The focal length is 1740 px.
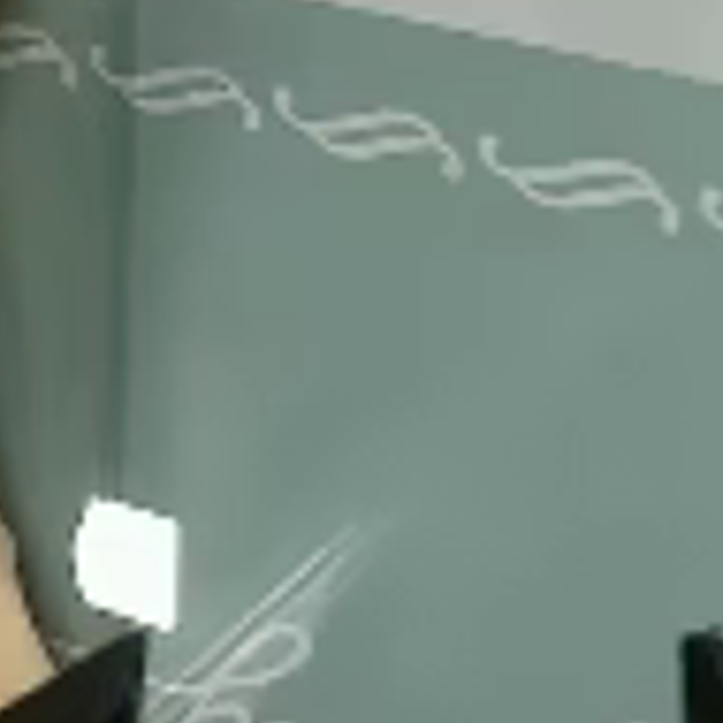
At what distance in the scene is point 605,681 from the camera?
0.986 ft

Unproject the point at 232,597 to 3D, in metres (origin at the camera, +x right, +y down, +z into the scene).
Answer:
(-0.024, 0.045, 0.330)

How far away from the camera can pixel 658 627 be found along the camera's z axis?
0.958ft

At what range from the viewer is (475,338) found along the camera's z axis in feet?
0.942

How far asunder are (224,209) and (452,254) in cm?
4.3

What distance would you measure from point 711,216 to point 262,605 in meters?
0.119

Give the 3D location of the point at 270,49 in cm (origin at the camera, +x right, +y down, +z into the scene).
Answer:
(-1.5, -5.1, 28.4)

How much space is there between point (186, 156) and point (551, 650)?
0.106m

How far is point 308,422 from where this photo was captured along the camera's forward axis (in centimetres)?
30.9

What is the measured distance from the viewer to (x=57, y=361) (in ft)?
1.077

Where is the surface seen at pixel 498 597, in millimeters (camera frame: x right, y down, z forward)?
(24, 41, 304)

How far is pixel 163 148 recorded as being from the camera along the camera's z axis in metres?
0.300

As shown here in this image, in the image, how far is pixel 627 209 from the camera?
26.6cm

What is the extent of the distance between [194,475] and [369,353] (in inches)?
1.87

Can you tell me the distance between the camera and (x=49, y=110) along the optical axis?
30.8cm

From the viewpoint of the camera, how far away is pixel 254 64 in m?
0.286

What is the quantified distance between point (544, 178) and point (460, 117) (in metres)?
0.016

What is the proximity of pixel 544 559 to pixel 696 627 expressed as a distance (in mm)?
28
